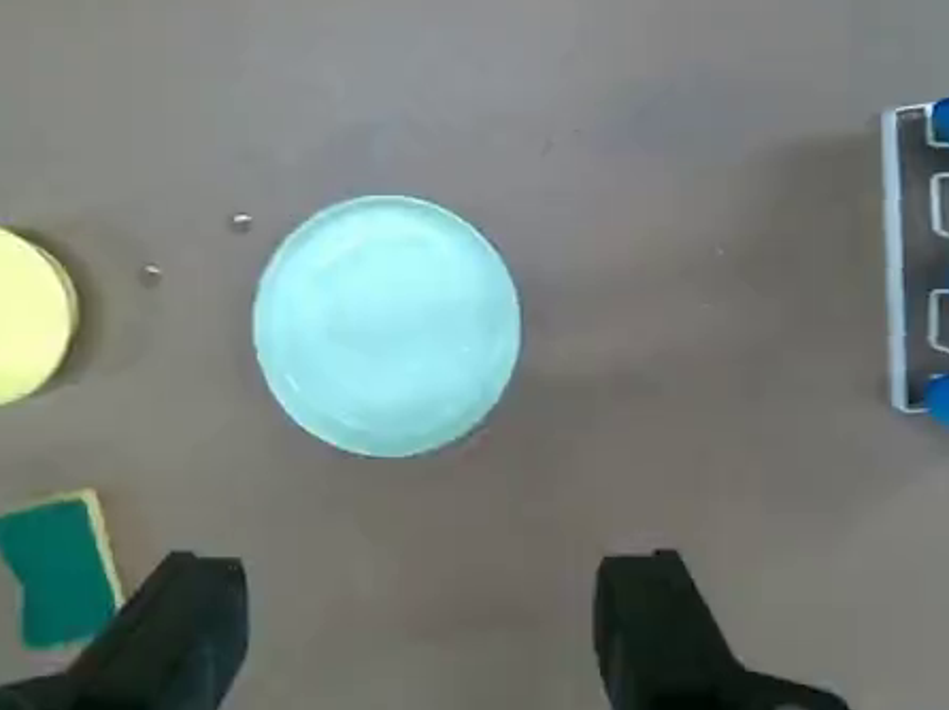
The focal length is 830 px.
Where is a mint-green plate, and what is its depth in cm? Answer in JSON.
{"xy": [384, 300], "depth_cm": 58.7}
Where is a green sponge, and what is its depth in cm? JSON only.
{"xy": [54, 541], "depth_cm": 58.2}
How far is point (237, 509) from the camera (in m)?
0.606
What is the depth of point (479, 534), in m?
0.621
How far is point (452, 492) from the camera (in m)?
0.615
